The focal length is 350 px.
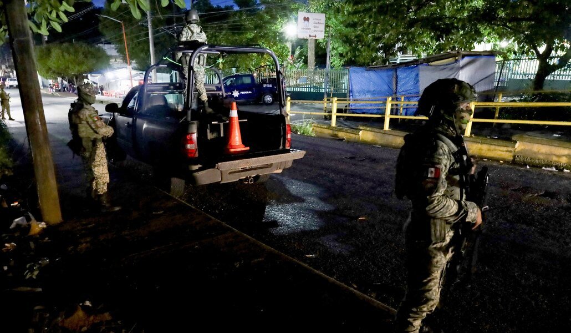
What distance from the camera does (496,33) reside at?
11758mm

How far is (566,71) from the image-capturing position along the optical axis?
1252 centimetres

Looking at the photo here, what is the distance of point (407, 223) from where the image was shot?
223 centimetres

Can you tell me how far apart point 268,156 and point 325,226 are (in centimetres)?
127

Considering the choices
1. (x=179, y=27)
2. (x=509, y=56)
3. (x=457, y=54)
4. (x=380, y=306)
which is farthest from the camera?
(x=179, y=27)

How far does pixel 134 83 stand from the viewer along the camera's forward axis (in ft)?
120

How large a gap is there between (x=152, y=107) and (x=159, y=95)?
27 cm

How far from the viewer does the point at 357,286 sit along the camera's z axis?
9.94 ft

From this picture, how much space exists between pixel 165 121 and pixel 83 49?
153 ft

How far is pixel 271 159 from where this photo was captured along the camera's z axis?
489cm

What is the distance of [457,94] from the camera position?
2021 millimetres

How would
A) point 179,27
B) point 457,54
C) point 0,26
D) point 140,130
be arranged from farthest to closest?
point 179,27, point 457,54, point 140,130, point 0,26

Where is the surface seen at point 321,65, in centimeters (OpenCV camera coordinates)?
(407, -1144, 3950)

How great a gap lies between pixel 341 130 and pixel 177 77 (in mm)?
26407

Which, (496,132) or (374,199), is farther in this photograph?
(496,132)

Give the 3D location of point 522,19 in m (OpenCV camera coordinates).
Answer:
(7.54, -4.68, 11.05)

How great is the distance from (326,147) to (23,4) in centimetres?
686

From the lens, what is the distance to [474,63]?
13.5 m

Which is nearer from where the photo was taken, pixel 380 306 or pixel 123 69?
pixel 380 306

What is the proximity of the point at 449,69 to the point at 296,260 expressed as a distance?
12.9m

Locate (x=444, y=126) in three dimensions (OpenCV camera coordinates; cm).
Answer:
(94, -24, 205)

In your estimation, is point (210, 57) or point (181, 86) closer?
point (181, 86)

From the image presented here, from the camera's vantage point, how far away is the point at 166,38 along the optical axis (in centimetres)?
3778
